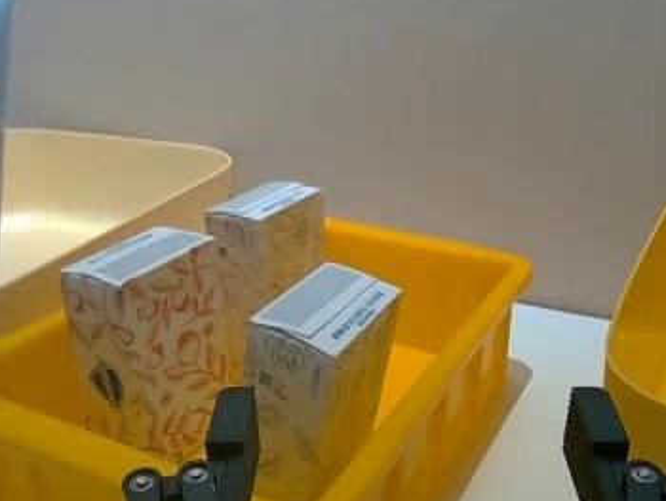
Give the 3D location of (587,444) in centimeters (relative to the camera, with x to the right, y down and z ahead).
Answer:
(5.4, 4.2, 15.7)

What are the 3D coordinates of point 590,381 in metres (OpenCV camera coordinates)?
(0.147, 0.075, 0.419)

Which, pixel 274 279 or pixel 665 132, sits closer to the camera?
pixel 274 279

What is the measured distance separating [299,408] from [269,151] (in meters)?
0.33

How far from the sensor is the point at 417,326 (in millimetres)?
440

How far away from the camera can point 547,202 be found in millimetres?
487

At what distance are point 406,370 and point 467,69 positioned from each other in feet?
0.65

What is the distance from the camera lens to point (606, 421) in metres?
0.16

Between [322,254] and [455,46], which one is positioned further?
[455,46]

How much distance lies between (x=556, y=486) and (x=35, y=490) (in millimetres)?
224

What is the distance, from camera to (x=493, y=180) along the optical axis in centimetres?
49.8

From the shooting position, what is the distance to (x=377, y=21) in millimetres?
495

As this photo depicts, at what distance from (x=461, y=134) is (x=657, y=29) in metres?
0.14

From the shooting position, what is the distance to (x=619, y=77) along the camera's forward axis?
0.44 metres

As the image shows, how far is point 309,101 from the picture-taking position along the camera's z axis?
53.8 cm

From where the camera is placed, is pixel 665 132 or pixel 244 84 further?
pixel 244 84

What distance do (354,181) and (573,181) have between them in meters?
0.15

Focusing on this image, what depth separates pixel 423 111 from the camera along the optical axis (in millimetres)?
503

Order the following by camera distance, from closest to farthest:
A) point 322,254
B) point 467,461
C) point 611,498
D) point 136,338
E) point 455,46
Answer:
point 611,498
point 136,338
point 467,461
point 322,254
point 455,46

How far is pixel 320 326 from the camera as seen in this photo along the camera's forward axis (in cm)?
26.3

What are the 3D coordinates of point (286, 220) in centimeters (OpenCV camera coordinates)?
(-2.3, -1.5, 38.3)

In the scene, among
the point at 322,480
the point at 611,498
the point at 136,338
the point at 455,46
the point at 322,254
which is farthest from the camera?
the point at 455,46

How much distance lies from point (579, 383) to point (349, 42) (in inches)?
10.53
